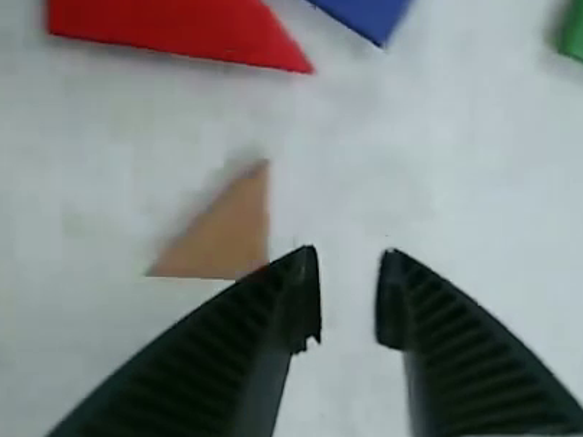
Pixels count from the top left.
- Point (564, 72) — depth?
(a) 12cm (b) 18cm
- (b) 18cm
- How far is it from point (310, 58) over to the tan triangle at pixel (224, 231)?
(a) 57cm (b) 27cm (c) 6cm (d) 12cm
- (c) 6cm
- What's the depth of the tan triangle at pixel (224, 231) in this frame?
(a) 43cm (b) 20cm
- (b) 20cm
